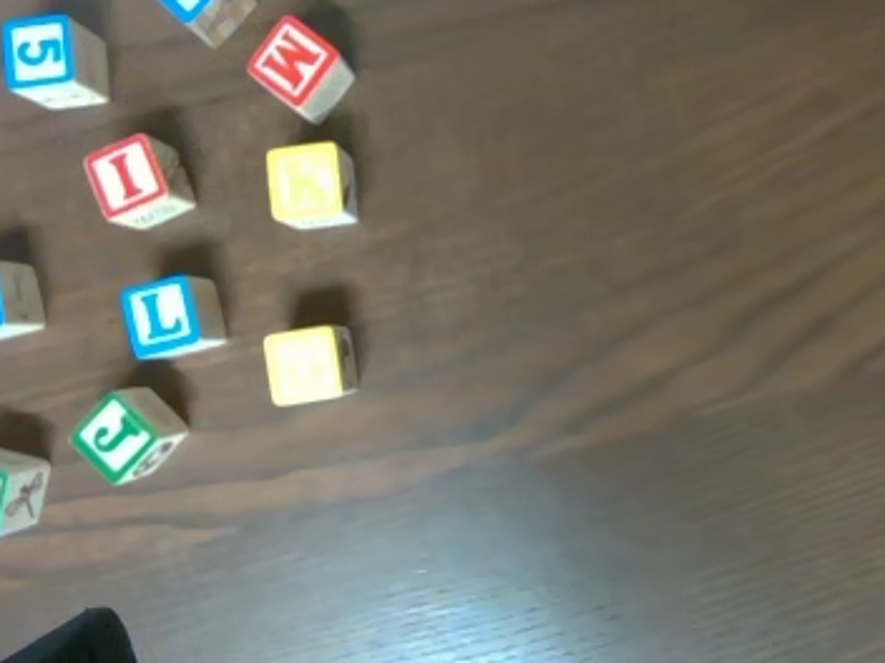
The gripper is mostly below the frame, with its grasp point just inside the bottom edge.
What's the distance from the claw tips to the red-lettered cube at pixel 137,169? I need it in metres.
Something like 0.322 metres.

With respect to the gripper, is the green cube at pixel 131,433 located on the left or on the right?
Should be left.

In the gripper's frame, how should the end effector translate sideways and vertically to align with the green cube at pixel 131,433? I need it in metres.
It's 0.170 metres left and 0.105 metres down in the gripper's frame.

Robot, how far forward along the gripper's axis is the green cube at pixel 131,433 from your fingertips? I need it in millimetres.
It's 230 millimetres.

